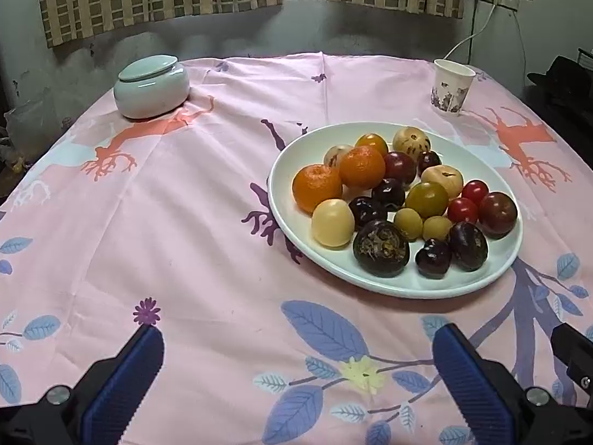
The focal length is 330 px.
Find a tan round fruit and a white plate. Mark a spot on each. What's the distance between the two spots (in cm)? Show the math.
Tan round fruit: at (331, 217), depth ≈ 27.3 cm
White plate: at (310, 149), depth ≈ 36.9 cm
Offset across the image ≈ 8.2 cm
Depth offset = 36.9 − 27.3 = 9.6 cm
Total distance = √(offset across the image² + depth offset²) = √(8.2² + 9.6²) = 12.6 cm
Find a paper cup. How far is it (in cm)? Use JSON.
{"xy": [454, 78], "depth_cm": 44.0}
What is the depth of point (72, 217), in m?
0.326
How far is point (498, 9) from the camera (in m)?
0.908
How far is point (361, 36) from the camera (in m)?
1.053
